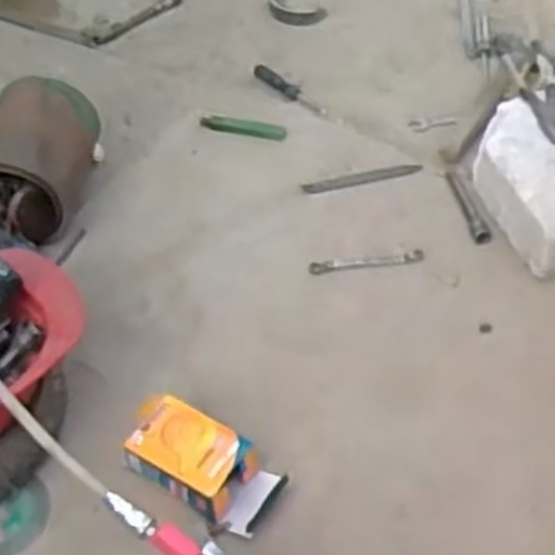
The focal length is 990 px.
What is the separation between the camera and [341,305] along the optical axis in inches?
46.24

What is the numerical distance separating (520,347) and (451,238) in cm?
17.7

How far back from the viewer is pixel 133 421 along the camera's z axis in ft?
3.498

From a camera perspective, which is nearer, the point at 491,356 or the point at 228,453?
the point at 228,453

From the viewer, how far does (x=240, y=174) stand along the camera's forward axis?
1296 mm

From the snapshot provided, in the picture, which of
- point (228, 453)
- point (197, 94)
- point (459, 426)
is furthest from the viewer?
point (197, 94)

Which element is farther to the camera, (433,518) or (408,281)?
(408,281)

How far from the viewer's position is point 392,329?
3.802 ft

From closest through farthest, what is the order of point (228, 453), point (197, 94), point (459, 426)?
point (228, 453)
point (459, 426)
point (197, 94)

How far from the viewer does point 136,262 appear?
1163mm

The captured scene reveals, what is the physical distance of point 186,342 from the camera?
3.703 ft

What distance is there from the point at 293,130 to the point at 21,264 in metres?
0.486

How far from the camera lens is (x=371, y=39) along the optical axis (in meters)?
1.540

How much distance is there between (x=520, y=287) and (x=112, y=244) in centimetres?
49.1

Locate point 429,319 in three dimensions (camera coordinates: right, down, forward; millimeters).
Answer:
(177, 48, 1160)

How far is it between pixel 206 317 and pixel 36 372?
0.237m

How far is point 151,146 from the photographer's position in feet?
4.464

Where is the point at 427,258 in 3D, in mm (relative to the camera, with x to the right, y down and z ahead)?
(185, -24, 1217)

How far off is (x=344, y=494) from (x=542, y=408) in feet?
0.778

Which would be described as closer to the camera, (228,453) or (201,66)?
(228,453)

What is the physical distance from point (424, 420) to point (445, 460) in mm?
52

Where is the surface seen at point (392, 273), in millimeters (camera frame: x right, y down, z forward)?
(139, -6, 1198)

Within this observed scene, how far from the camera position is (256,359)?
113.4cm
